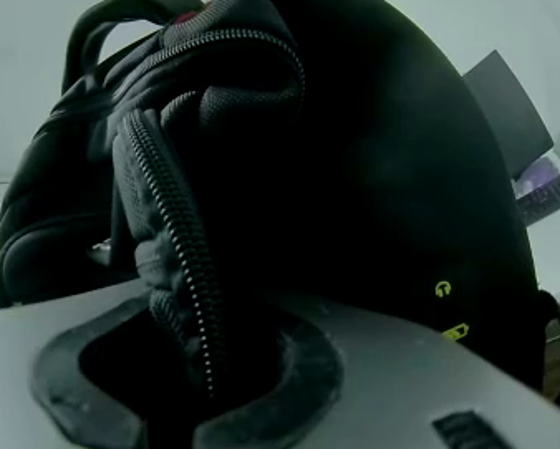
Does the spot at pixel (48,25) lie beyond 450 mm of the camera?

Yes

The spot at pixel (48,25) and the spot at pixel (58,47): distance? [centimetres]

27.8 cm

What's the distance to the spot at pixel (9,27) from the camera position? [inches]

32.8 in

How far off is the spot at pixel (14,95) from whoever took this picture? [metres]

1.446 m

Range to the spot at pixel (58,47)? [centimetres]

134.4 cm

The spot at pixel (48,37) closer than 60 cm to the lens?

No

